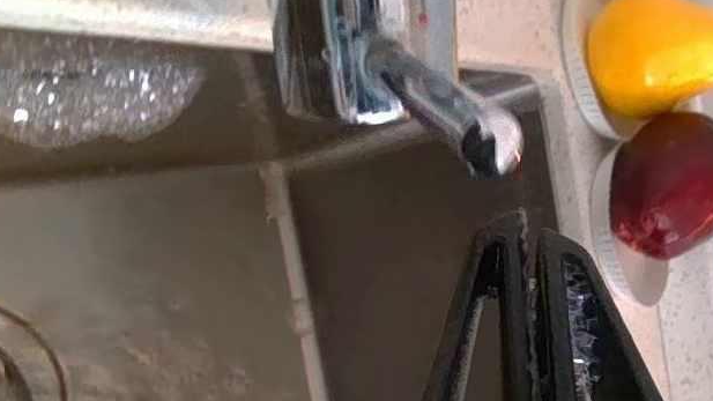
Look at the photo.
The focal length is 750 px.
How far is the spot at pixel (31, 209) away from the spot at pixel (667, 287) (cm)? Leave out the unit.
40.6
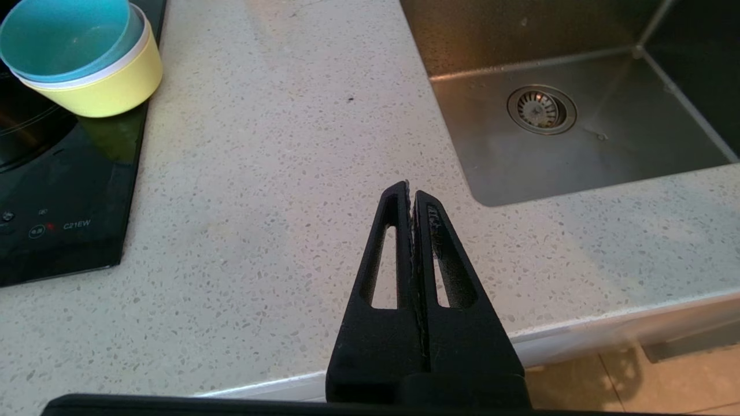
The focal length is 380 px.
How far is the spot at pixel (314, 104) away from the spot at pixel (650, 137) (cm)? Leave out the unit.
54.5
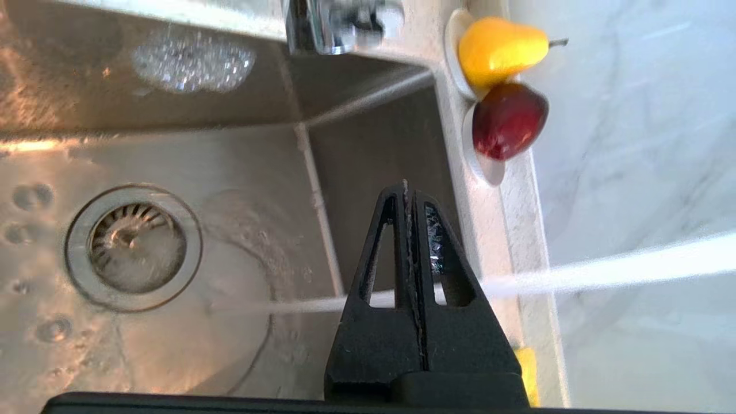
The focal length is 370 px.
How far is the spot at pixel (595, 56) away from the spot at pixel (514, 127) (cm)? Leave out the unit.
14.0
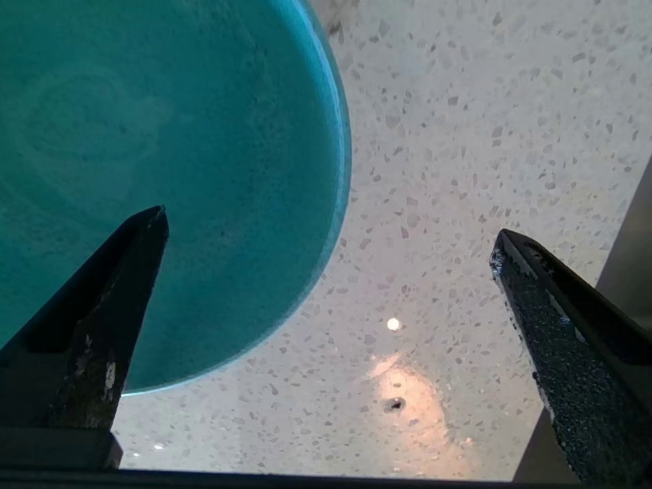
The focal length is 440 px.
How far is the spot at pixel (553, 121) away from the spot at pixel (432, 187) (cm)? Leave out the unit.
5.0
